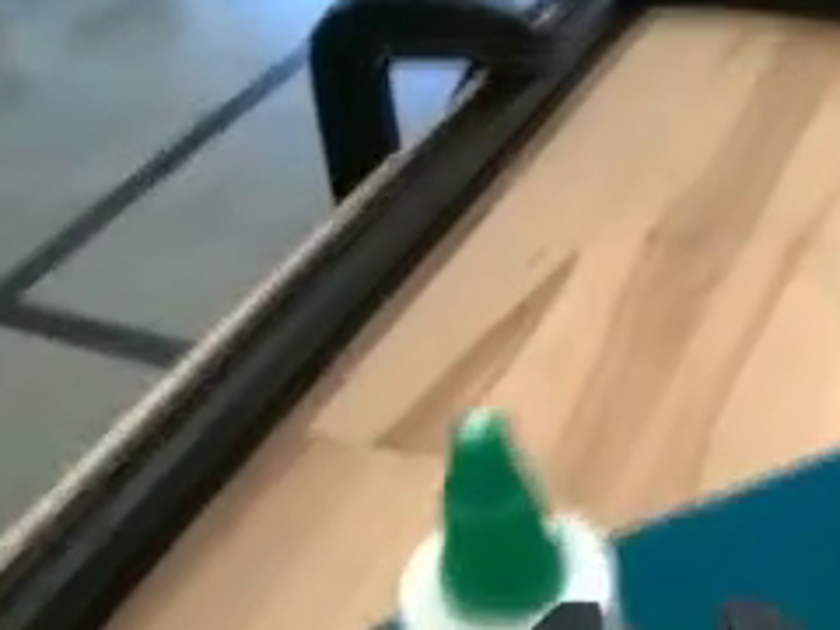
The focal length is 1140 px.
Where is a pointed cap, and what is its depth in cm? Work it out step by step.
Pixel: (498, 554)
Edges: (502, 421), (502, 617)
Span in the image = 617 - 421 = 196 px
Real span ≈ 2.2 cm
Depth = focal length * real span / span in the image = 1140 * 2.2 / 196 = 12.8 cm
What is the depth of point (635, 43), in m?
0.475
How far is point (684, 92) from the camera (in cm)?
44.0
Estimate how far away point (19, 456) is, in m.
1.607
